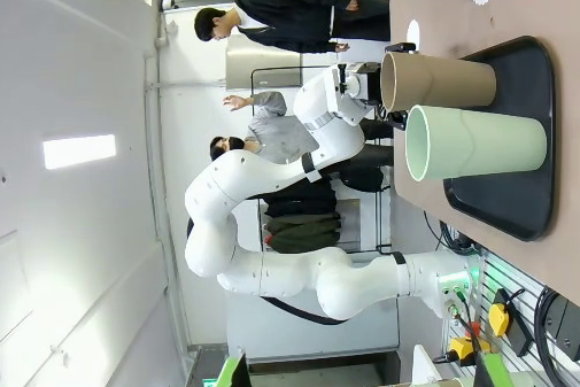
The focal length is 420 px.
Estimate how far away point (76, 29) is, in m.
2.432
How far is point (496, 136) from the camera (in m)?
0.442
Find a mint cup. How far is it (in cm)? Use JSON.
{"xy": [450, 142], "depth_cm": 42.6}
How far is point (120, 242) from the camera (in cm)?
342.3
